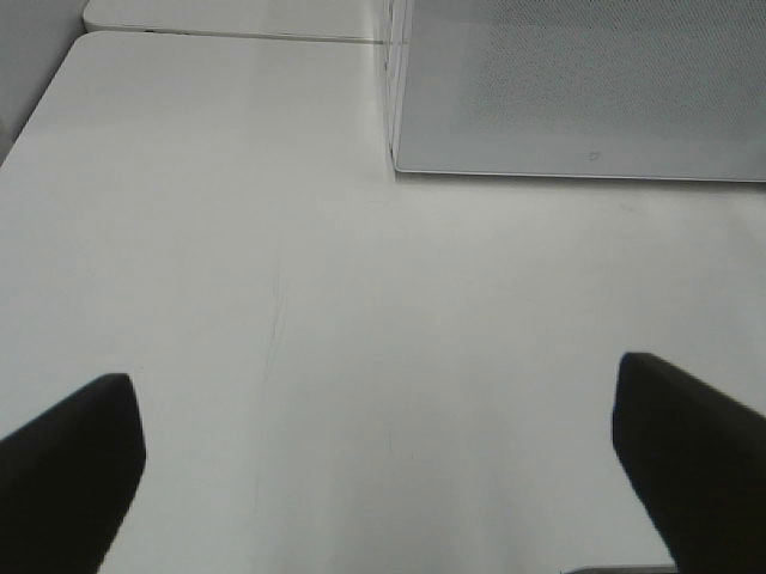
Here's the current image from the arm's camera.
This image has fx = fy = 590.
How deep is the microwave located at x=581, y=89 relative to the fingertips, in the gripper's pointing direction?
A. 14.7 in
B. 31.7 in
A
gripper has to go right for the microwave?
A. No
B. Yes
B
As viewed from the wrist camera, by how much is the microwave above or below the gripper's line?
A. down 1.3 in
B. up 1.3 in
B
